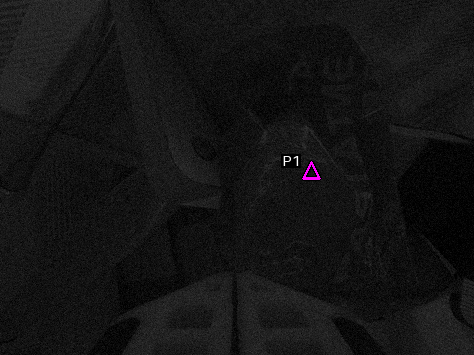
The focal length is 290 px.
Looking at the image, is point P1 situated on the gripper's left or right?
Right.
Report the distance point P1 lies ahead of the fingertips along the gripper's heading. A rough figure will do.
About 41 mm.
